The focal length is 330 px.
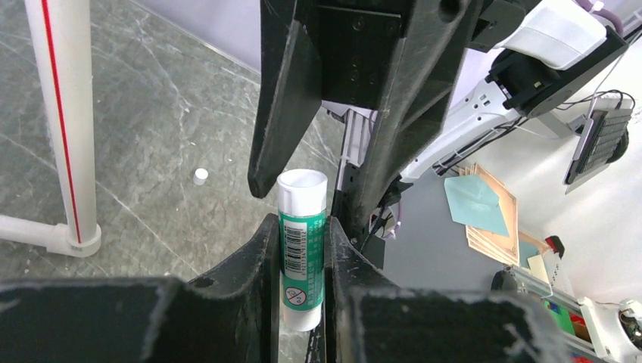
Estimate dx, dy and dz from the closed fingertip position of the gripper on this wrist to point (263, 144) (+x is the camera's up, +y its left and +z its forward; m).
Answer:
(0.032, 0.016, -0.022)

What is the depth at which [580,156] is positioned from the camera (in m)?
0.621

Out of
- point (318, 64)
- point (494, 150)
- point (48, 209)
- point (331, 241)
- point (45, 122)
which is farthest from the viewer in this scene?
point (494, 150)

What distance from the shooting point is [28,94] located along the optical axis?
464mm

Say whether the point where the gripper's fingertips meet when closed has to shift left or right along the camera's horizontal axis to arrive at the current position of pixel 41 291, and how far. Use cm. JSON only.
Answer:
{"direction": "left", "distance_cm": 2.3}

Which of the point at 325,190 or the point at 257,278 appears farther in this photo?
the point at 325,190

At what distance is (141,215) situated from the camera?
1.499 ft

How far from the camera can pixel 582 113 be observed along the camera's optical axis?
2.535 feet

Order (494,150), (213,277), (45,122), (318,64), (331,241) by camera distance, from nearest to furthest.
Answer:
(213,277), (331,241), (318,64), (45,122), (494,150)

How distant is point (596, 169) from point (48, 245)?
1.052 metres

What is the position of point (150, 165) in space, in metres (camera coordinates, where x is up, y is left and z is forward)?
(0.028, 0.262, 0.501)

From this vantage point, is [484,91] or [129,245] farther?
[484,91]

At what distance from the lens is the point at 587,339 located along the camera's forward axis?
0.841 meters

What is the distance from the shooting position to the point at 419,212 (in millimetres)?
771

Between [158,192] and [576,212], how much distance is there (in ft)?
5.056

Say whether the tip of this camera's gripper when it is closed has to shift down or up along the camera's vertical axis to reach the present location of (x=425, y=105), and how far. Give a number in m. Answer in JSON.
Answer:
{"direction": "up", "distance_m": 0.051}

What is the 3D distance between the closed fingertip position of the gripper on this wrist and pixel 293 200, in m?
0.033

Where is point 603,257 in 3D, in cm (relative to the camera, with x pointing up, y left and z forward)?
(-34.1, -130.6, 148.8)

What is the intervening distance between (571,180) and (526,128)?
0.747 feet

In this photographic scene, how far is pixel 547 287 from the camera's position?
33.65 inches

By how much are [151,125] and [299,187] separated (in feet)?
1.674

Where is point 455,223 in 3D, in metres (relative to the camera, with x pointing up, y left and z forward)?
(-0.101, -0.341, 0.823)

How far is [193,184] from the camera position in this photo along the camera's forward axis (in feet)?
1.714

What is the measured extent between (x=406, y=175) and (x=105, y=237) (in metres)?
0.444

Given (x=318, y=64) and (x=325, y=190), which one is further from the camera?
(x=318, y=64)

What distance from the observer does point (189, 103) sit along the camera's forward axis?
601mm

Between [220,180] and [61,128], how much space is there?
0.341m
